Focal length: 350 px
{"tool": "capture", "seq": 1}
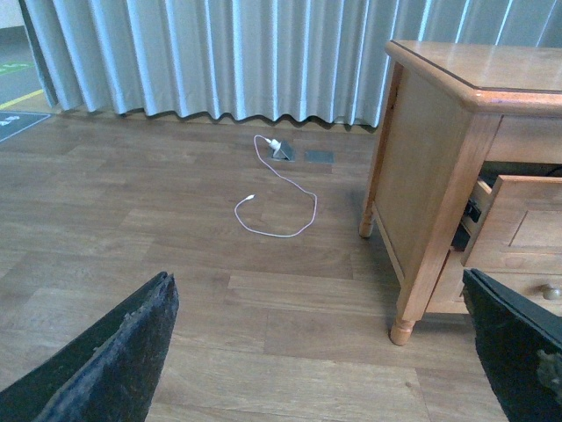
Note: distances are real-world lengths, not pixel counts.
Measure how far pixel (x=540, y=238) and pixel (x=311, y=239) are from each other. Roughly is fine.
23 inches
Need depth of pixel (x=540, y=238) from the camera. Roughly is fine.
20 inches
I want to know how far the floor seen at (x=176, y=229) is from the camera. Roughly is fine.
41 inches
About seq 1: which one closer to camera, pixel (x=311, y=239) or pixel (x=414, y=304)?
pixel (x=414, y=304)
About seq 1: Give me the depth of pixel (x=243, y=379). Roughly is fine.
25 inches
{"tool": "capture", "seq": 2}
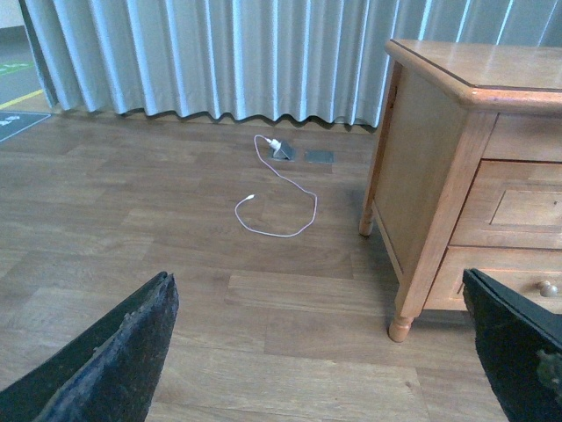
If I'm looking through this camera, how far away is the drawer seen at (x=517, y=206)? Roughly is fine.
20 inches
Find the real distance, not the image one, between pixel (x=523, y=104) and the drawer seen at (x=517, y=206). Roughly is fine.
7 inches
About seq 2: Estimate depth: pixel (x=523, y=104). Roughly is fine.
16 inches
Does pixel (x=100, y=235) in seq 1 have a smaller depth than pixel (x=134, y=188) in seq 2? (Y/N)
Y
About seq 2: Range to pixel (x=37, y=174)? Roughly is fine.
50 inches
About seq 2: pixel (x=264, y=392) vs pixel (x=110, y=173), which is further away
pixel (x=110, y=173)
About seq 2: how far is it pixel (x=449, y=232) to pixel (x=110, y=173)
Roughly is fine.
47 inches
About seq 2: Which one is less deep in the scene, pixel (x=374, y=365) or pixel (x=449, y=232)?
pixel (x=449, y=232)
